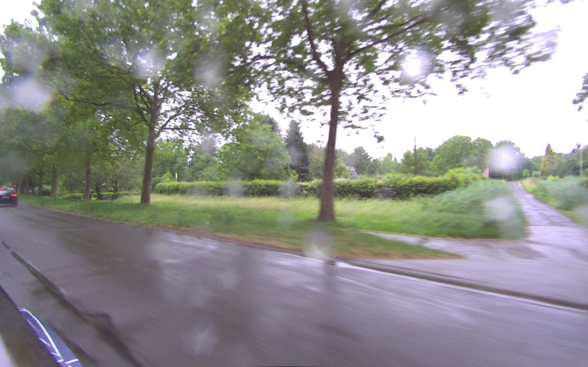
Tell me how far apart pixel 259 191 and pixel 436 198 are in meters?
18.3

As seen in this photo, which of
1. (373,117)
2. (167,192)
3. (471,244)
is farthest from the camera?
(167,192)

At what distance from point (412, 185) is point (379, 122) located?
13.3 metres

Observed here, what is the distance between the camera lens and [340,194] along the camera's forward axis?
28534mm

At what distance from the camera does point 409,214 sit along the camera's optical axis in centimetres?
1855

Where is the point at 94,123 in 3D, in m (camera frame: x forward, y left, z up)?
(24.52, 15.67, 4.62)

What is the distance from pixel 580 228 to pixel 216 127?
64.4 ft

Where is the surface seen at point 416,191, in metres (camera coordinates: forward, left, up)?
(24.22, -10.10, -0.68)

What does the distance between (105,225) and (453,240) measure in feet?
47.5

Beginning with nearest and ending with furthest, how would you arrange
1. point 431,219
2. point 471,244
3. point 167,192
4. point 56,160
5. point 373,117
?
point 471,244, point 373,117, point 431,219, point 56,160, point 167,192

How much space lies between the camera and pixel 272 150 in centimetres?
3843

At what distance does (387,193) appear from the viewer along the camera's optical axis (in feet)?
85.3

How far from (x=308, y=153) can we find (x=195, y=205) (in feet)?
109

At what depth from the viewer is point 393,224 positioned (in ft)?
55.9

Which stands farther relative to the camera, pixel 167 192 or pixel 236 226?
pixel 167 192

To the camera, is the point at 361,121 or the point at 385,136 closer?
the point at 385,136

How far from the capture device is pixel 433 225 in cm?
1470

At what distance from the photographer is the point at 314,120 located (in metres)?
12.3

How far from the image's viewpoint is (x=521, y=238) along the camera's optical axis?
12491mm

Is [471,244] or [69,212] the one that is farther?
[69,212]

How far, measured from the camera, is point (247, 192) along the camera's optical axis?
112 feet

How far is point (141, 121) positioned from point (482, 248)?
21.6 m

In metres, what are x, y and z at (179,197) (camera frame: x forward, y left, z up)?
(44.91, 16.22, -2.11)
